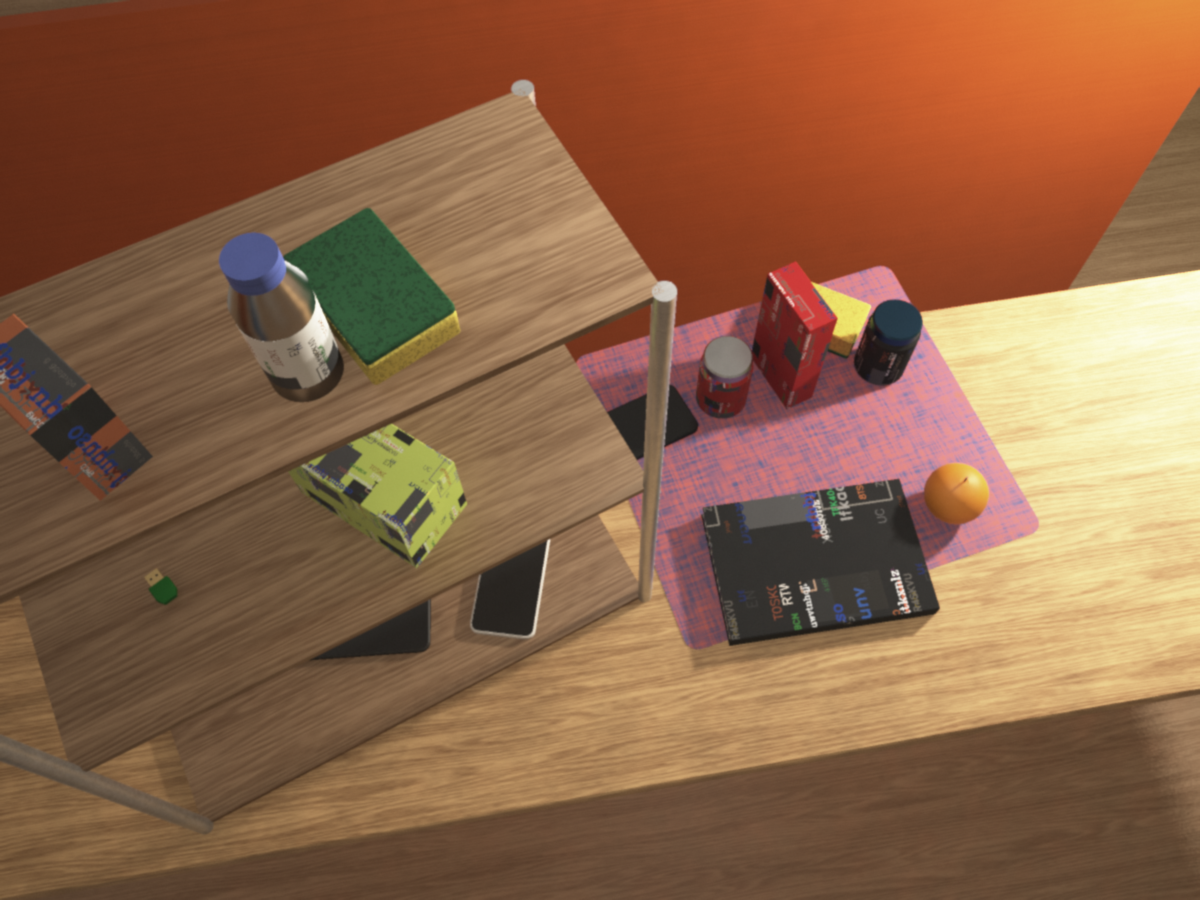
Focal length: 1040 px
1. Is the bottle located at (x=280, y=319) farther from the camera than the spot at (x=610, y=337), or is it the other way around? Format: JSON
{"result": "spot at (x=610, y=337)"}
2. What distance separates the jar located at (x=724, y=377) from the camera? (in millimetres) Format: JSON
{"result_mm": 1166}
3. Next: depth of the sponge located at (x=375, y=295) minus depth of the box located at (x=64, y=412). (in millimetres) Format: JSON
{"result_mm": 88}
4. Is the spot at (x=1167, y=154) less than 1400 mm from the camera? Format: JSON
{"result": false}
